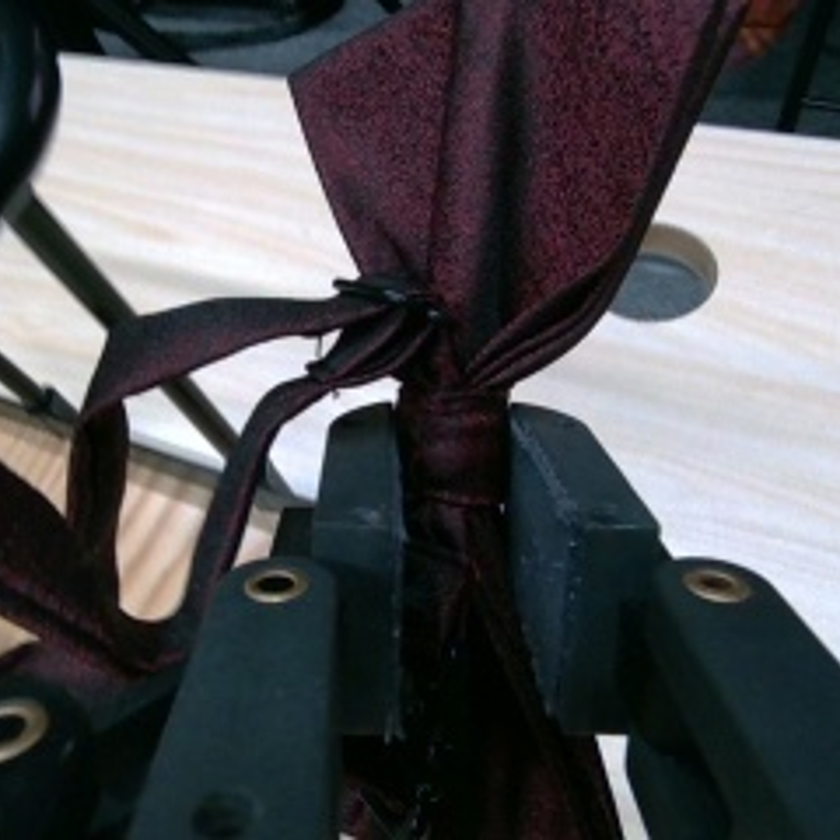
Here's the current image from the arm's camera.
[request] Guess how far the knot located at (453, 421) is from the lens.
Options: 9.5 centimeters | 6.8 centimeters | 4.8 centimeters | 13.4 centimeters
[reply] 9.5 centimeters
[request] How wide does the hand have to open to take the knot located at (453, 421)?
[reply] 1.3 centimeters.
